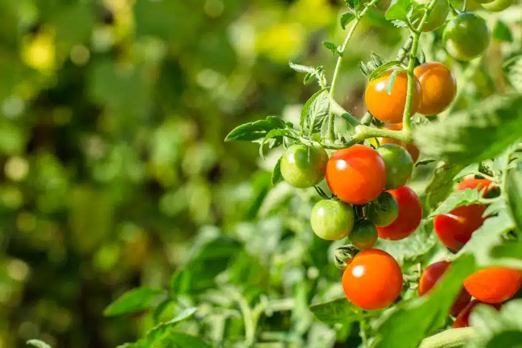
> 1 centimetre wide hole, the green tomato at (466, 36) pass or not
no
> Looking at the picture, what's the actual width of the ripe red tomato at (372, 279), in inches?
around 1.1 inches
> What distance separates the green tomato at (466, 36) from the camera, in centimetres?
around 45.8 centimetres
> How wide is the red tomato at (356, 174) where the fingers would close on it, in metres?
around 0.028 metres
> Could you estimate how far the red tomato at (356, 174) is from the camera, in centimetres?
around 40.7 centimetres
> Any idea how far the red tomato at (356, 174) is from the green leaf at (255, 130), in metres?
around 0.065 metres
